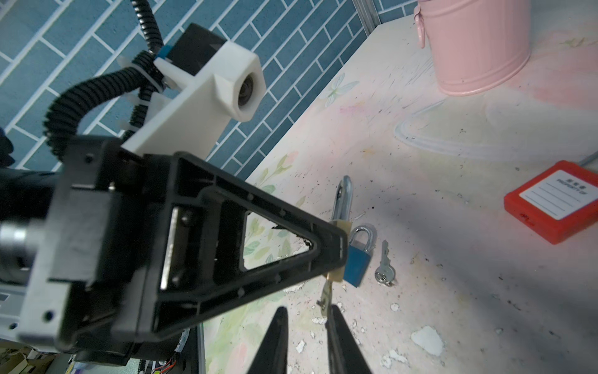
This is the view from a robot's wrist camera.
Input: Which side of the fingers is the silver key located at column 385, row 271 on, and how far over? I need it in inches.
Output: 3.3 in to the right
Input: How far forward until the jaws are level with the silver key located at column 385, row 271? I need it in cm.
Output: 9.5 cm
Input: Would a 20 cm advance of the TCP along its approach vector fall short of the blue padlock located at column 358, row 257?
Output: no
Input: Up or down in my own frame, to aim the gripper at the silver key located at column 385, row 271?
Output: down
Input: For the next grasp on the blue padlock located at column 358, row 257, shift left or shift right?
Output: right
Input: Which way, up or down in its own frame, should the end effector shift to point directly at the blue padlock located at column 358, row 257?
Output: down
